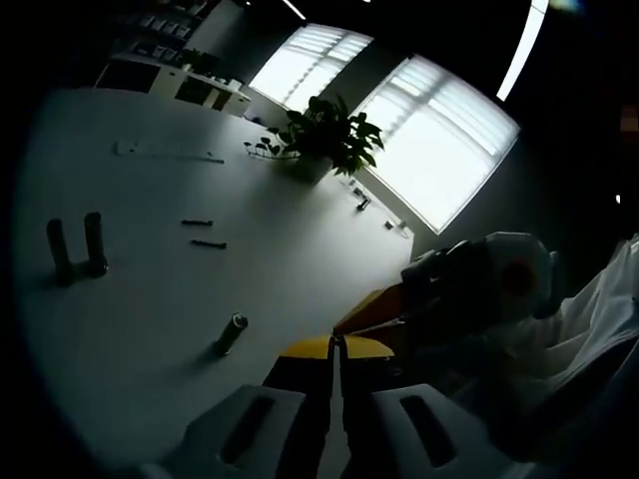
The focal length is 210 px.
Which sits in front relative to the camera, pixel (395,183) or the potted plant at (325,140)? The potted plant at (325,140)
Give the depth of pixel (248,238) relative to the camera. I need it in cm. About 33 cm
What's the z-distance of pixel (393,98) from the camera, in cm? About 211 cm
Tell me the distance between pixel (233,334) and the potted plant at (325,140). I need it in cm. About 73 cm
